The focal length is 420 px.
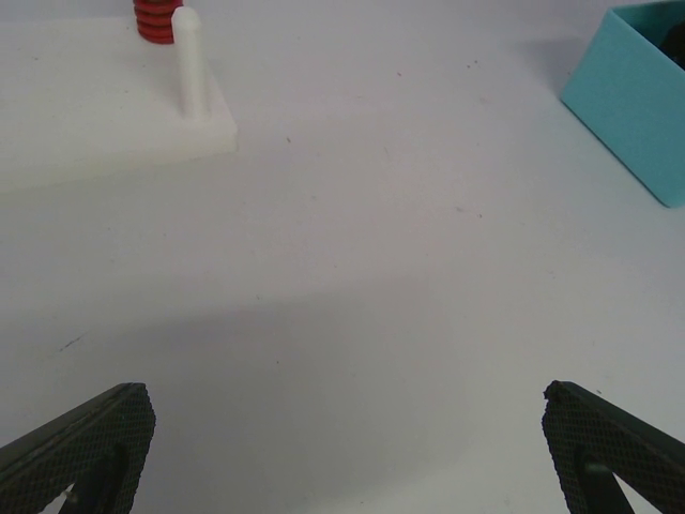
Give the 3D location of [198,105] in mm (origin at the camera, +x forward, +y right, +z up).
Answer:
(233, -79, 87)

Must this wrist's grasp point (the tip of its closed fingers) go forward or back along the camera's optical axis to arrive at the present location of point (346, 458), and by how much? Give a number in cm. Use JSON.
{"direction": "forward", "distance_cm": 8.2}

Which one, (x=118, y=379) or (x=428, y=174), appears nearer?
(x=118, y=379)

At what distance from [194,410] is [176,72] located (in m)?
0.20

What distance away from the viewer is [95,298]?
190 millimetres

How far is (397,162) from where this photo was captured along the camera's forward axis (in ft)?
0.89

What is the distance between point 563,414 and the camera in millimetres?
87

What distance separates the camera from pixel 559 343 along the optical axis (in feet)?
0.74

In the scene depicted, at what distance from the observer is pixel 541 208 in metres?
0.28

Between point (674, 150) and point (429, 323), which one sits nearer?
point (429, 323)

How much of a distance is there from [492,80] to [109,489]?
0.37m

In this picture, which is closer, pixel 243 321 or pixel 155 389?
pixel 155 389

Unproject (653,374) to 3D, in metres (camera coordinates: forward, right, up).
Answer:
(0.229, 0.173, -0.062)

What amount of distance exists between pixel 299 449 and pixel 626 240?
251mm

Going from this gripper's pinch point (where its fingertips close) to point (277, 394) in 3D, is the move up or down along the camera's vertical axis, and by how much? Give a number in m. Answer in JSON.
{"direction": "down", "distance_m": 0.024}

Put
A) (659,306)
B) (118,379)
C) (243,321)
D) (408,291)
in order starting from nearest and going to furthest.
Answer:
(118,379), (243,321), (408,291), (659,306)

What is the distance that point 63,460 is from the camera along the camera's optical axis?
6.9 cm

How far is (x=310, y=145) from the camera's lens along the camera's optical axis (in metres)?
0.27

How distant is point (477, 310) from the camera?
227 millimetres

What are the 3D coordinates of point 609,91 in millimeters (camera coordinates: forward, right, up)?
(308, 199, 126)

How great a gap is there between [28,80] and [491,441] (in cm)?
30.8

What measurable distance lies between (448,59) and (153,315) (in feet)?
0.99

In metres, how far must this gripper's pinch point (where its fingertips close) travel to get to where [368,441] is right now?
0.10

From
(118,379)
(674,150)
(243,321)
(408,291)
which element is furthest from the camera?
(674,150)

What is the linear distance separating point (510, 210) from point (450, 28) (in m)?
0.20

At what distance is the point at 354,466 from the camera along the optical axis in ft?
0.58

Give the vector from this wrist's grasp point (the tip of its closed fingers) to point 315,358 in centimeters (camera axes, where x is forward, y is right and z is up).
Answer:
(10.1, -1.3, -1.1)
